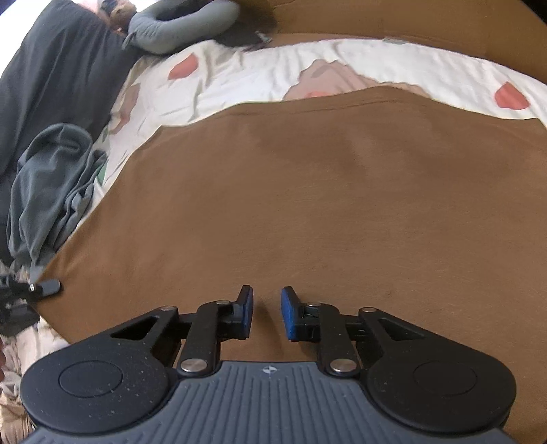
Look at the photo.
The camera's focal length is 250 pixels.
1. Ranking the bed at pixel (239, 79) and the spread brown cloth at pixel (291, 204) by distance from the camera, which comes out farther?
bed
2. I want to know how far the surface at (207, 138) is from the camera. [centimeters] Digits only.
30.0
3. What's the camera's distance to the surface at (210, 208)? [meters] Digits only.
0.246
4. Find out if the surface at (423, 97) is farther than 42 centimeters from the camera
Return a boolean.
false
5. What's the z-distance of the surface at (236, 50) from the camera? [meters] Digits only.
0.456
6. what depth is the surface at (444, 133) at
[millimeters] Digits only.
185
